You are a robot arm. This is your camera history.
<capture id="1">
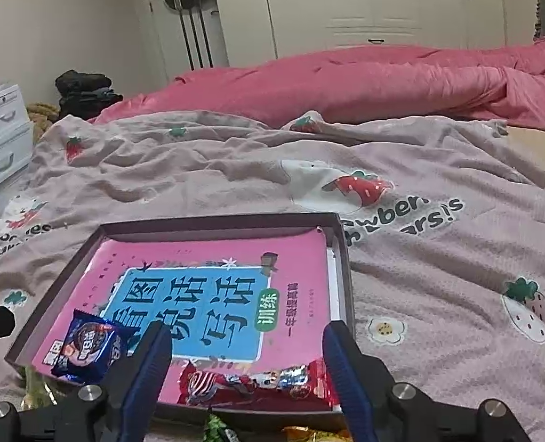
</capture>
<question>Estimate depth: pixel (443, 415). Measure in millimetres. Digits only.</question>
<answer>66</answer>
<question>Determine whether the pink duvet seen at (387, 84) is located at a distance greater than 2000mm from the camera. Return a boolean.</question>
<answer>False</answer>
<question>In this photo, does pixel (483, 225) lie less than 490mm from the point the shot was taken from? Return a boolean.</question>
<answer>True</answer>
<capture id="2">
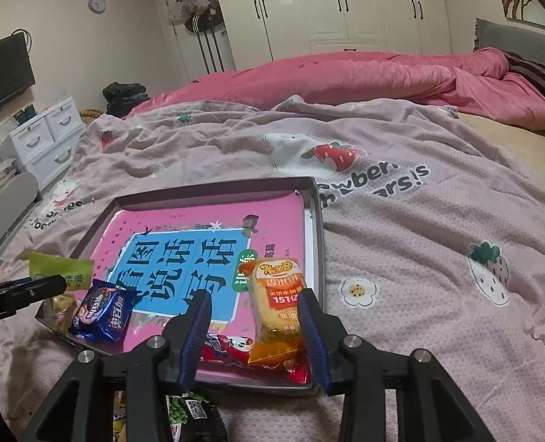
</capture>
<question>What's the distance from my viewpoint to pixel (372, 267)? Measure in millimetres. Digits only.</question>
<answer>206</answer>
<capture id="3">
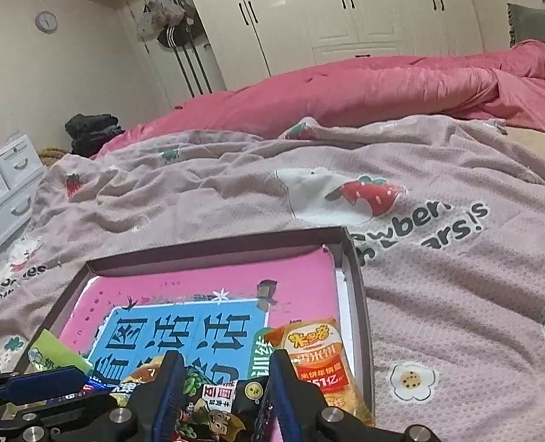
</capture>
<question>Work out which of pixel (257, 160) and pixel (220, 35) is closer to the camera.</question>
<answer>pixel (257, 160)</answer>
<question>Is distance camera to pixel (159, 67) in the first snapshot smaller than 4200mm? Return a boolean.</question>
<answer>True</answer>
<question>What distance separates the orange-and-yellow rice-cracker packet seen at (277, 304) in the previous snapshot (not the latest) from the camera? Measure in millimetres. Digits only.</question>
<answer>149</answer>
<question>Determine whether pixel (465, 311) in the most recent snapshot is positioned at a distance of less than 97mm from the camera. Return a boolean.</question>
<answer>False</answer>
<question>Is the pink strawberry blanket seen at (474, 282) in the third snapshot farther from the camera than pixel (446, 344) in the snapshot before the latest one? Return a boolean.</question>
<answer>True</answer>
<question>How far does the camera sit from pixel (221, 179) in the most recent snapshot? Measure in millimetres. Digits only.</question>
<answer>424</answer>
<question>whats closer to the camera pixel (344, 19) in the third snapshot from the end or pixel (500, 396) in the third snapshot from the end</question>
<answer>pixel (500, 396) in the third snapshot from the end</answer>
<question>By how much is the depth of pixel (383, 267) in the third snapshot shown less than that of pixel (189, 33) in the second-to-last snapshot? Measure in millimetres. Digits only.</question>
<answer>2140</answer>
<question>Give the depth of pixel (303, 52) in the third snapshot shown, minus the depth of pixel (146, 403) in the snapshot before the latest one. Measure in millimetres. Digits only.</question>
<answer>2172</answer>
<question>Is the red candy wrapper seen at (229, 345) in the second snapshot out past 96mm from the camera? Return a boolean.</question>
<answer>True</answer>
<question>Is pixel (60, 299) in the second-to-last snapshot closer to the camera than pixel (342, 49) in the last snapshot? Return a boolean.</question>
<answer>True</answer>
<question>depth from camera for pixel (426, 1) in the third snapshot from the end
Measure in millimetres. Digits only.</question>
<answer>1949</answer>
